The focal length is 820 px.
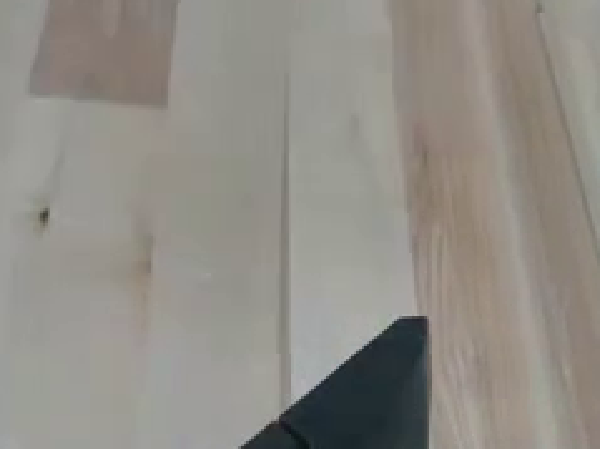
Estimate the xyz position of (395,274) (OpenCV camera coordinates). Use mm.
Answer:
(34, 17, 282)

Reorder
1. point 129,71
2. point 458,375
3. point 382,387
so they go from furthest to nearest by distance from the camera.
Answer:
point 129,71 > point 458,375 > point 382,387

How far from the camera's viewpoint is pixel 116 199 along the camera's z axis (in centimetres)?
28.1

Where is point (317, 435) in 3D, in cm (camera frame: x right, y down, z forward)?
(0.2, 1.9, 7.3)

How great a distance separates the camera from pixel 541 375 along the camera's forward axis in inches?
10.60

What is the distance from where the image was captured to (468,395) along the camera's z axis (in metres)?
0.26

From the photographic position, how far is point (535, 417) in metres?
0.26

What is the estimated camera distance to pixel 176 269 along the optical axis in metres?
0.27

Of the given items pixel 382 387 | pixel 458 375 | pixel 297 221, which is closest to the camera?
pixel 382 387

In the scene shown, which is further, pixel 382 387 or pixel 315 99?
pixel 315 99

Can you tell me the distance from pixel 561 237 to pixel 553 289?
0.082 ft

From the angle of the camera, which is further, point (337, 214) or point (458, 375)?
point (337, 214)

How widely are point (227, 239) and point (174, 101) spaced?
60 mm

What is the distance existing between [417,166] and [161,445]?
0.14 m

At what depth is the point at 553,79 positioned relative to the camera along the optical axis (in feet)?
1.15

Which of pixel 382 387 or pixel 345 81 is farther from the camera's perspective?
pixel 345 81

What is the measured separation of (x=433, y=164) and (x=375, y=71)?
4.9 cm

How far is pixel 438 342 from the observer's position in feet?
0.89

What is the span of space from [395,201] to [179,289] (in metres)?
0.08

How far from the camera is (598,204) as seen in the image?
0.32 meters

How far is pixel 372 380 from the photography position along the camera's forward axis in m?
0.09

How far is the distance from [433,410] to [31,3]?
0.21 meters

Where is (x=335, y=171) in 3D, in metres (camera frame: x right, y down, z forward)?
(0.014, -0.019, 0.302)
